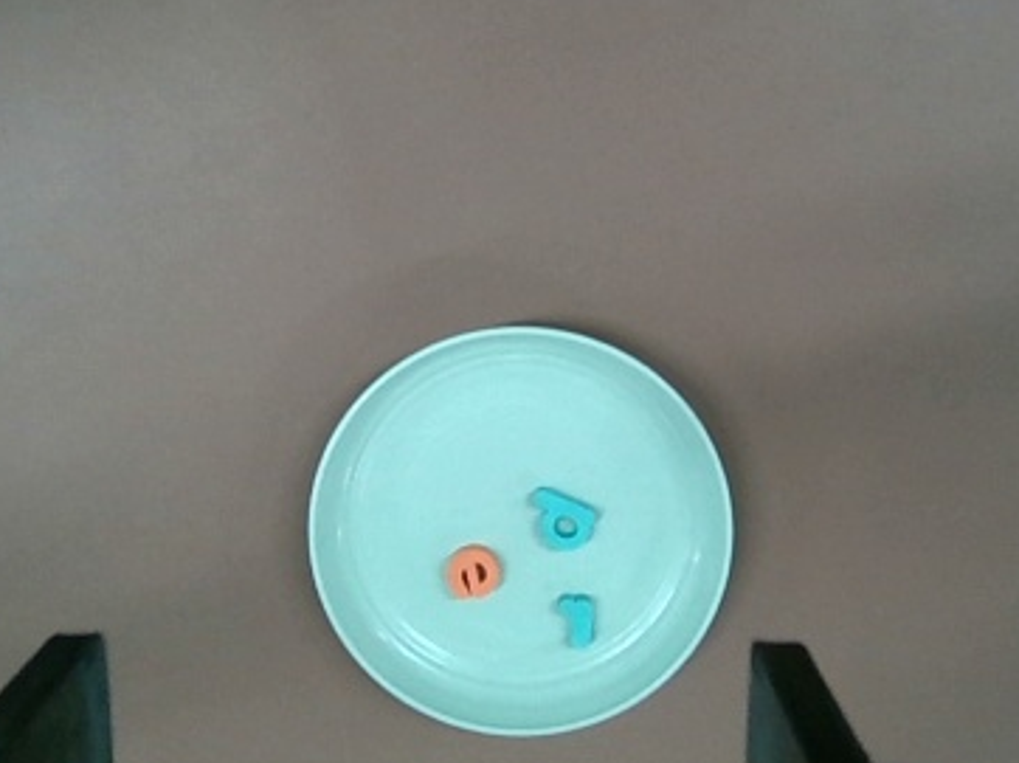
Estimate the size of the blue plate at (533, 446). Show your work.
True span ≈ 19.8 cm
Edge pixels: (311, 530), (730, 530)
Span in pixels = 730 - 311 = 419 px
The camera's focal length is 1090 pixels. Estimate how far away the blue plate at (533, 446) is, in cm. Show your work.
Distance from the camera = focal length · true span / span in pixels = 1090 · 19.8 / 419 = 51.5 cm
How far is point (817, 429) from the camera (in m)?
0.525
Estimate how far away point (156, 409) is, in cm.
53.4
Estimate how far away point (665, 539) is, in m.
0.526
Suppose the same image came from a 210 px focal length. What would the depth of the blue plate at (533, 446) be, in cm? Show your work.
Distance from the camera = focal length · true span / span in pixels = 210 · 19.8 / 419 = 9.9 cm
